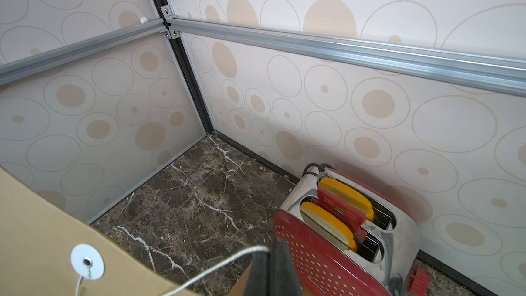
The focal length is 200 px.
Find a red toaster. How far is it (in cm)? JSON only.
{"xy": [362, 284], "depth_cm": 30.7}
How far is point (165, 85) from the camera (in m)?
0.742
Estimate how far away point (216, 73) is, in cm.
68.8
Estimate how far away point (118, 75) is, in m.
0.620
